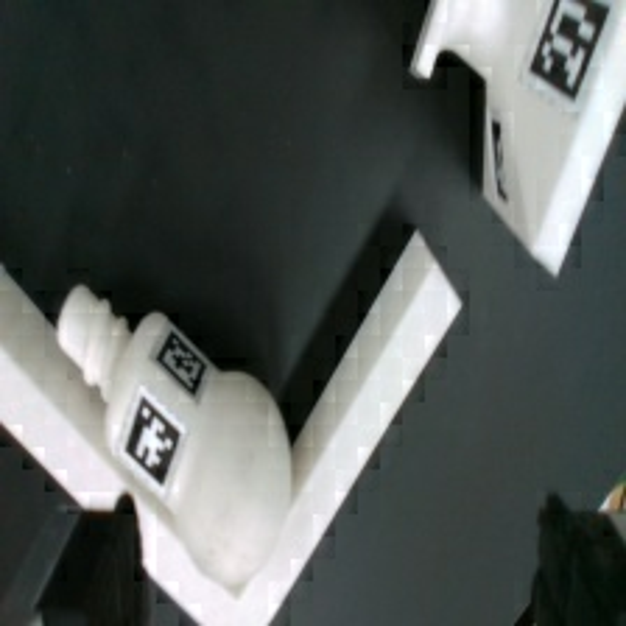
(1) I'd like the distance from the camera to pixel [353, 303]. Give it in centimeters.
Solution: 25.0 centimeters.
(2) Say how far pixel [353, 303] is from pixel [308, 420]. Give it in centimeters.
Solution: 4.7 centimeters.
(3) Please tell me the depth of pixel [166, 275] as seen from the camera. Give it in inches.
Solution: 9.2 inches.
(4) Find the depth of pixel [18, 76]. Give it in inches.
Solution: 8.1 inches.
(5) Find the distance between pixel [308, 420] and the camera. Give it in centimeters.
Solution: 25.8 centimeters.
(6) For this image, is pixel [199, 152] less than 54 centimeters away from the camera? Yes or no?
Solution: Yes.
